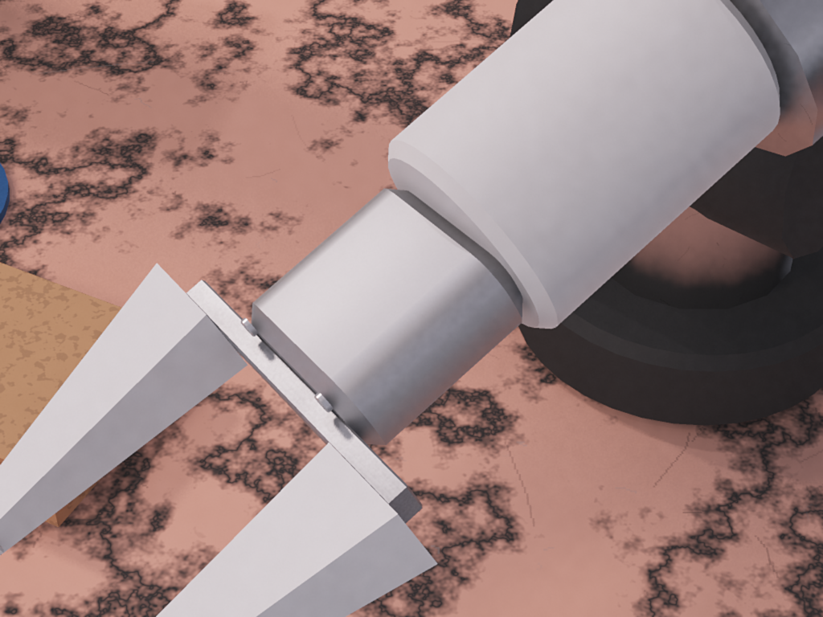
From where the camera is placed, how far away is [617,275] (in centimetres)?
55.9

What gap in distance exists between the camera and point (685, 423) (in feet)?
1.806

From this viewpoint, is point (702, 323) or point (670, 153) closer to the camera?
point (670, 153)

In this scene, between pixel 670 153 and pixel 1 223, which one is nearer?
pixel 670 153

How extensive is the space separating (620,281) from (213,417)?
15.6 centimetres

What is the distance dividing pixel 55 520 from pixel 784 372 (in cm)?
25.7

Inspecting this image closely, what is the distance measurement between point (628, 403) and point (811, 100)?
0.217 metres

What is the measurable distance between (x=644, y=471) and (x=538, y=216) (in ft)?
0.735

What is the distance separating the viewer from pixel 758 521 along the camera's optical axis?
523 millimetres

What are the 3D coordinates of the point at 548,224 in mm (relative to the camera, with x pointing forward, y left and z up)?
(337, -30, 18)

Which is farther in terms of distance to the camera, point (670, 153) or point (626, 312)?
point (626, 312)

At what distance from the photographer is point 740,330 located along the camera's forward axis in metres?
0.542

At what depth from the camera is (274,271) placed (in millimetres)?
618

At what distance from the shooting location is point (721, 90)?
346 mm

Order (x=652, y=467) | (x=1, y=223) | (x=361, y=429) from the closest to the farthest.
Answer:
1. (x=361, y=429)
2. (x=652, y=467)
3. (x=1, y=223)

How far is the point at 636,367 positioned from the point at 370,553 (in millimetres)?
242

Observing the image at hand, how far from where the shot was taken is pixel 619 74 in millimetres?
341

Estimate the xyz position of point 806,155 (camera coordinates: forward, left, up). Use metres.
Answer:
(0.470, -0.121, 0.047)

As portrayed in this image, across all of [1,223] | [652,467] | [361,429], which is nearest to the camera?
[361,429]

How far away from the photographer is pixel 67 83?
2.353 feet

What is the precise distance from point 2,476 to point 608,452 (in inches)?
9.62

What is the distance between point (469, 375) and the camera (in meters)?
0.575

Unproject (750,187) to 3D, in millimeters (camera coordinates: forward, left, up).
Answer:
(479, -105, 38)
